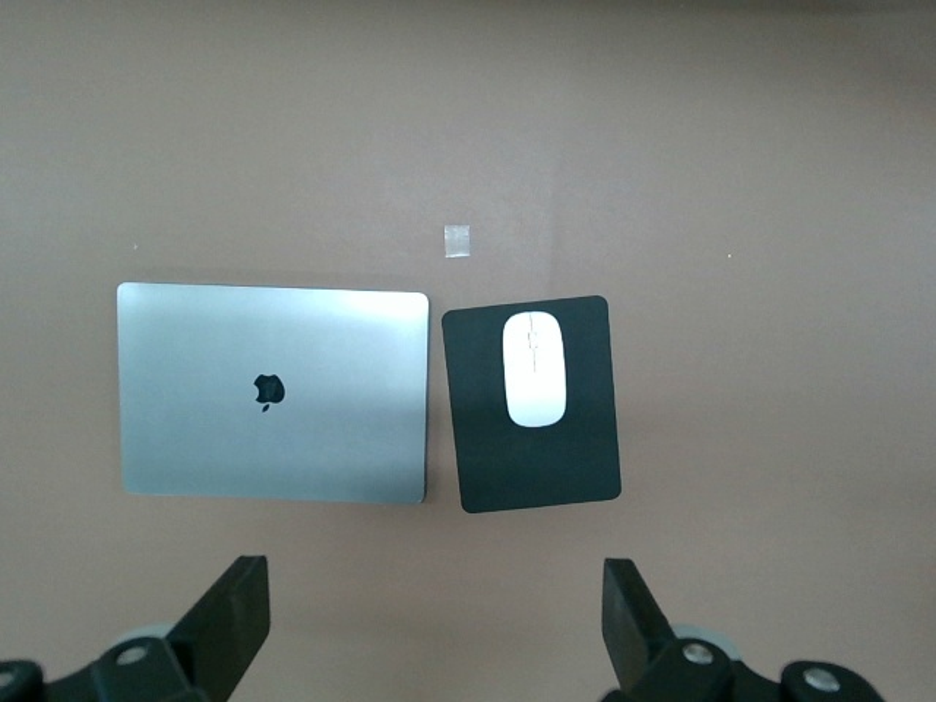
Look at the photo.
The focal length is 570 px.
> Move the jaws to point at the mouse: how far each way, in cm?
right 7.0 cm, up 3.0 cm
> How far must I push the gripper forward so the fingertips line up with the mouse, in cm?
39.8 cm
